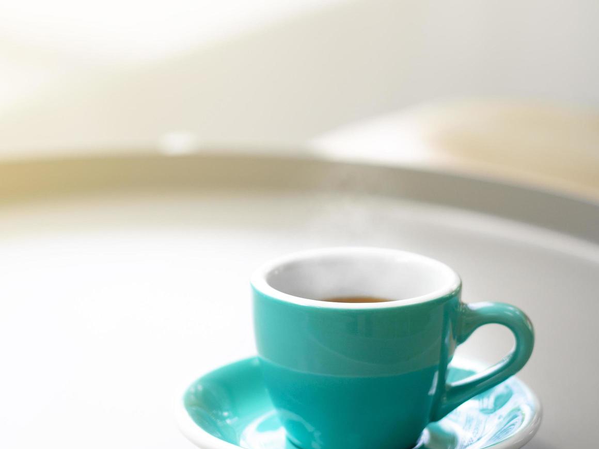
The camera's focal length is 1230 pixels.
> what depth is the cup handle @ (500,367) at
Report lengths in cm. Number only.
40
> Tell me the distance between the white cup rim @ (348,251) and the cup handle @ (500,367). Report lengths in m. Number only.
0.07
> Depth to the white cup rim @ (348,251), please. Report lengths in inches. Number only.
17
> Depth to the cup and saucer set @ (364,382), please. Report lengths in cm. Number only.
38
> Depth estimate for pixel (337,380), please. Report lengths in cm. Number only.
38
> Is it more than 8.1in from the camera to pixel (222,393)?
Yes
